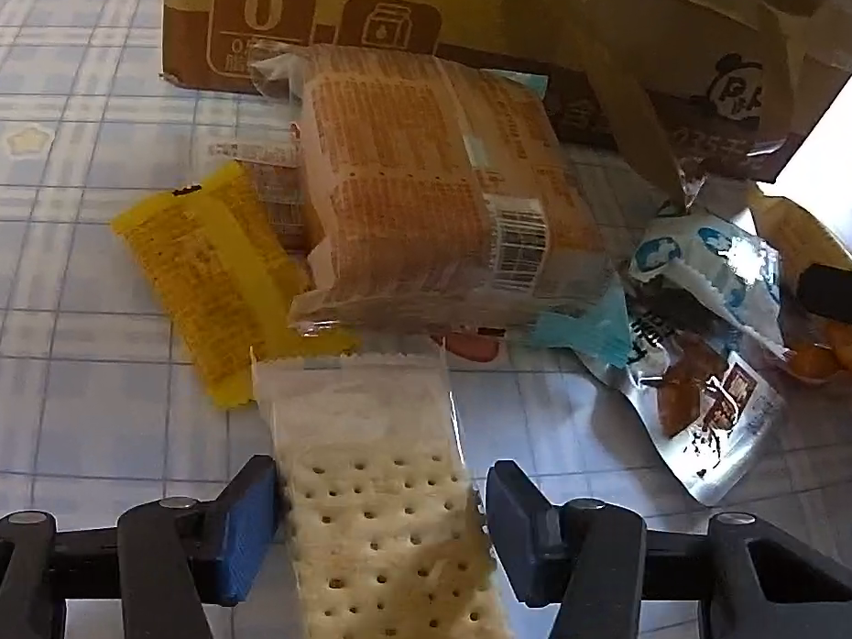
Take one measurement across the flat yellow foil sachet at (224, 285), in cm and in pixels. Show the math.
Real span ≈ 3.7 cm
Edge pixels: (168, 317), (286, 250)
Apparent span = √((286 - 168)² + (317 - 250)²) = 136 px
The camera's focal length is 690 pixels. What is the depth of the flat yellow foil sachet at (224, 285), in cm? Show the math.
Distance = focal length × real span / apparent span = 690 × 3.7 / 136 = 18.8 cm
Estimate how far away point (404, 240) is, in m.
0.17
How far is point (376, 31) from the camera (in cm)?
22.6
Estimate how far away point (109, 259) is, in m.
0.19
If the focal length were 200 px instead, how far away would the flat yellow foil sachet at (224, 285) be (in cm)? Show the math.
Distance = focal length × real span / apparent span = 200 × 3.7 / 136 = 5.4 cm
